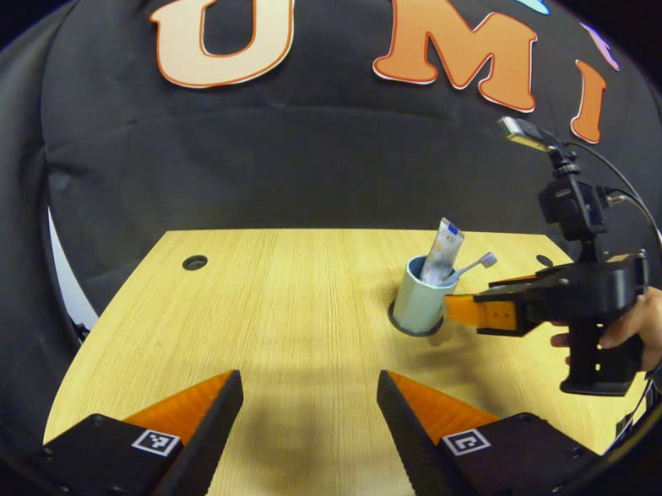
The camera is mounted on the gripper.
[request] the depth at the point at (151, 106) in centimeters?
[reply] Looking through the camera, the point at (151, 106) is about 37.5 cm away.
[request] camera to the point at (462, 156) distance pls
I need it in centimeters.
[reply] The point at (462, 156) has a depth from the camera of 49.4 cm.
[request] How far from the point at (342, 172) is the point at (397, 409) in centimeters?
[reply] Taking depth into account, the point at (397, 409) and the point at (342, 172) are 48.2 cm apart.
[request] How far is the point at (469, 208) located from the point at (320, 364) in centimeters?
[reply] Measured point to point, the point at (469, 208) and the point at (320, 364) are 50.7 cm apart.
[request] Distance from the point at (160, 229) to the point at (151, 106) in centimeters?
[reply] The point at (160, 229) lies at a distance from the point at (151, 106) of about 33.1 cm.
[request] Could you estimate how far the point at (320, 364) is from the camera in centimeters?
[reply] The point at (320, 364) has a depth from the camera of 29.9 cm.
[request] Would you say the point at (469, 208) lies more than 72 cm from where the camera is?
[reply] no
